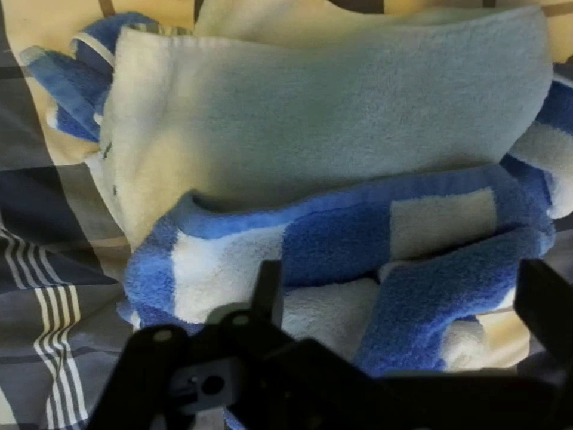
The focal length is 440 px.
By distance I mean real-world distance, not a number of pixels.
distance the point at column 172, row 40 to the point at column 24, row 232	26.1cm
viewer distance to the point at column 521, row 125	27.2cm
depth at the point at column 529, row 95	26.4cm
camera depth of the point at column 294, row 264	26.9cm
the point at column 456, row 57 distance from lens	25.7cm
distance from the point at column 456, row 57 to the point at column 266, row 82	11.5cm
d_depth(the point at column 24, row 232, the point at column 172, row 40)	16.5cm
